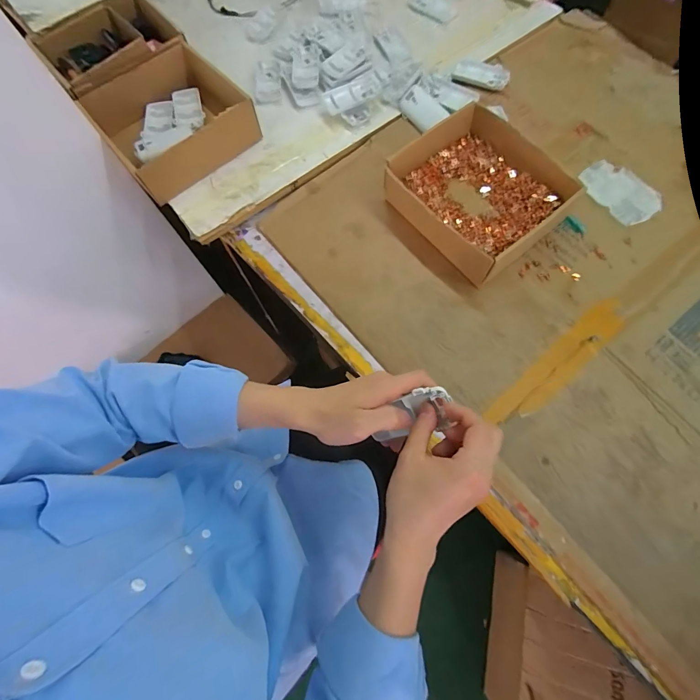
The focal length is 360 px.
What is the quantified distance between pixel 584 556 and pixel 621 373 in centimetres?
22.1

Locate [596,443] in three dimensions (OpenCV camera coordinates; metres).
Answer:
(0.292, 0.111, 0.431)

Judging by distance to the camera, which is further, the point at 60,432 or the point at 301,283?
the point at 301,283

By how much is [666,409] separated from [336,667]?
46.3 cm

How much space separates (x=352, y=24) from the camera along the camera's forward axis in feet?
2.219

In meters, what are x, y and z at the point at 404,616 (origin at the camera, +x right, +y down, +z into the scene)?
(0.047, 0.227, 0.310)

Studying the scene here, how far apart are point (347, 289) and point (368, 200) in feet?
0.543

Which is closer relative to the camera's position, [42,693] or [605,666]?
[42,693]

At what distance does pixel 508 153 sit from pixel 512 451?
0.425m

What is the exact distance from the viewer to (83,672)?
0.202 meters

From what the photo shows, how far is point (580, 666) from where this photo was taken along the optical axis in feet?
2.265

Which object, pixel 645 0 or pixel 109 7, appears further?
pixel 645 0

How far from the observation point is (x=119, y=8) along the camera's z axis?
0.636 m

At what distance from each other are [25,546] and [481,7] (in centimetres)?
99.8

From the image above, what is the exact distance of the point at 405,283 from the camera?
0.506 metres

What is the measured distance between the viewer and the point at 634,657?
0.366 metres

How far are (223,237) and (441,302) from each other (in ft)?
1.151

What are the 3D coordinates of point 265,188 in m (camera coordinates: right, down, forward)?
(-0.131, -0.250, 0.565)

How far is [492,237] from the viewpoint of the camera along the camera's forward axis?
500 millimetres

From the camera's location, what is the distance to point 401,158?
50.9 cm

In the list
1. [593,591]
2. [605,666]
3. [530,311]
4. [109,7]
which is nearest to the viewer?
[593,591]

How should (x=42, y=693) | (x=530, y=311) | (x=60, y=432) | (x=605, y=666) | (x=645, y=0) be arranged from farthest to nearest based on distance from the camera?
(x=645, y=0) → (x=605, y=666) → (x=530, y=311) → (x=60, y=432) → (x=42, y=693)

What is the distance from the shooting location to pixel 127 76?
56.7 centimetres
